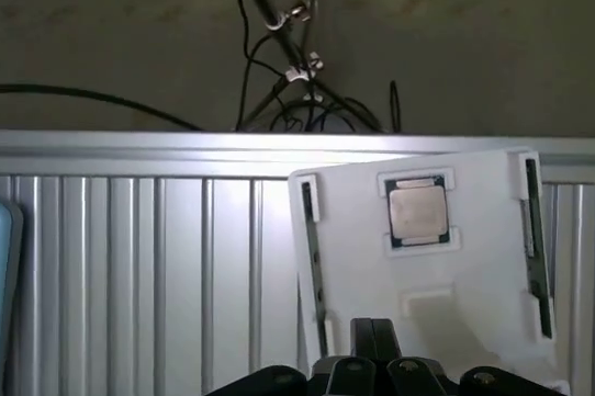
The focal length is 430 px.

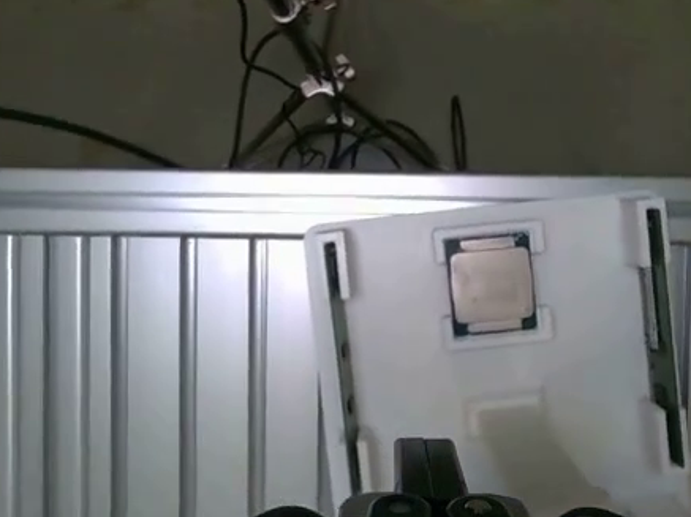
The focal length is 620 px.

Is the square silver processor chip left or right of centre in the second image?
right

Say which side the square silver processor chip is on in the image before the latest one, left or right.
right

